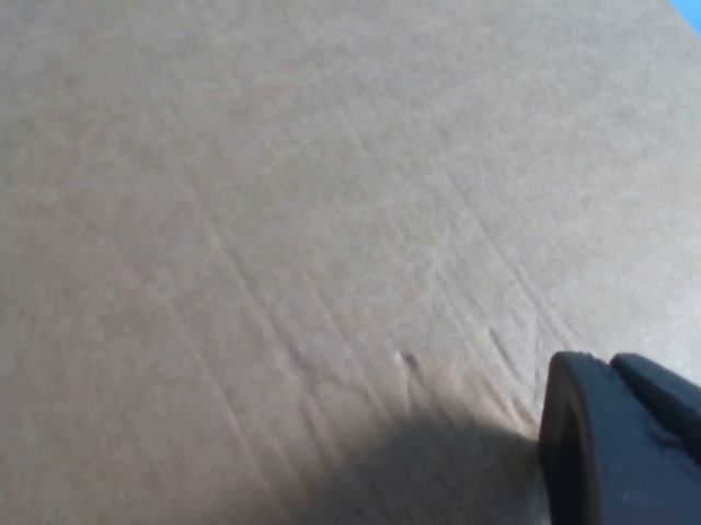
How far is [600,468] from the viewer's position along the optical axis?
0.265ft

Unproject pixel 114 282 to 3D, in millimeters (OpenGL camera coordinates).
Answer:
(-36, -2, -105)

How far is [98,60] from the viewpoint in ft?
0.41

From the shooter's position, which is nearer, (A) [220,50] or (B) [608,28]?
(A) [220,50]

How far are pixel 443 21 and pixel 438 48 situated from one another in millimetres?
13

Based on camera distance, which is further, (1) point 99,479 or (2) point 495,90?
(2) point 495,90

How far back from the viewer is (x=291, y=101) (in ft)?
0.47

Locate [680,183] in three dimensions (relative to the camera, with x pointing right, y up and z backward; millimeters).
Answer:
(99, 26, -197)

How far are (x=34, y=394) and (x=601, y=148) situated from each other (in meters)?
0.16

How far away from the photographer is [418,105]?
0.16m

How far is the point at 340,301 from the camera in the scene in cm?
12.2

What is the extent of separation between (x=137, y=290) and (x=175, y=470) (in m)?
0.03

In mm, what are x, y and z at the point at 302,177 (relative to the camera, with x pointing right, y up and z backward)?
(-8, 19, -133)

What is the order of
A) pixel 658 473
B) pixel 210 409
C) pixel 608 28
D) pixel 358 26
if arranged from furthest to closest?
1. pixel 608 28
2. pixel 358 26
3. pixel 210 409
4. pixel 658 473

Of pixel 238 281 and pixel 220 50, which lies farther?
pixel 220 50

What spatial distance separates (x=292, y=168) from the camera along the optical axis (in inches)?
5.24

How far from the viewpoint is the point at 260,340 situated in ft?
0.36

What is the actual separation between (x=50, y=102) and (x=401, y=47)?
0.09 m

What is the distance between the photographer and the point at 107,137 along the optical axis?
11.7cm

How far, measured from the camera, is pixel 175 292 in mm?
108

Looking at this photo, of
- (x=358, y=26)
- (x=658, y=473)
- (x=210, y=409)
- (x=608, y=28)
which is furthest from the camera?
(x=608, y=28)
